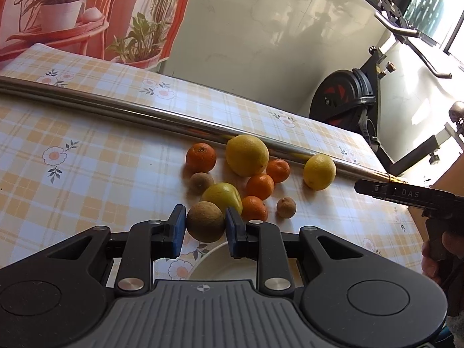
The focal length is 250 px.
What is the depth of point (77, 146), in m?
0.286
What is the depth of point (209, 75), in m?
1.463
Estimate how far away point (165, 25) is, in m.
1.015
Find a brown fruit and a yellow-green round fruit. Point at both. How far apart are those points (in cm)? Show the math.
Brown fruit: pixel (287, 207), depth ≈ 30.5 cm
Yellow-green round fruit: pixel (246, 153), depth ≈ 31.9 cm
Gap across the image ≈ 8.8 cm
Depth gap = 31.9 − 30.5 = 1.4 cm
Distance = √(gap across the image² + depth gap²) = √(8.8² + 1.4²) = 8.9 cm
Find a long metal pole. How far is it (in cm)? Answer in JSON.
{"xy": [78, 100], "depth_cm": 31.6}
